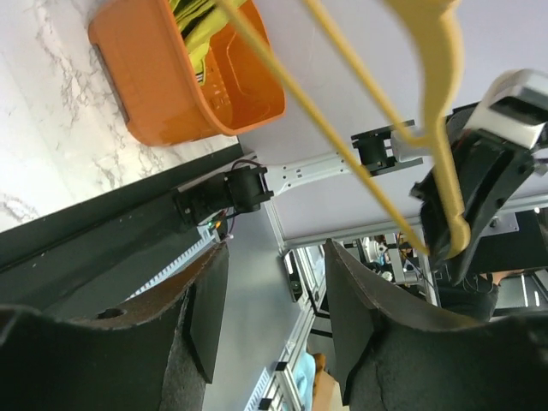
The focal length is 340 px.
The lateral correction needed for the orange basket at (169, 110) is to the left.
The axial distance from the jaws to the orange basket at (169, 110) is 351 millimetres.
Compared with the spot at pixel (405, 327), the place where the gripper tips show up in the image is higher.
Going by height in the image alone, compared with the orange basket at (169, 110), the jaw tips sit lower.
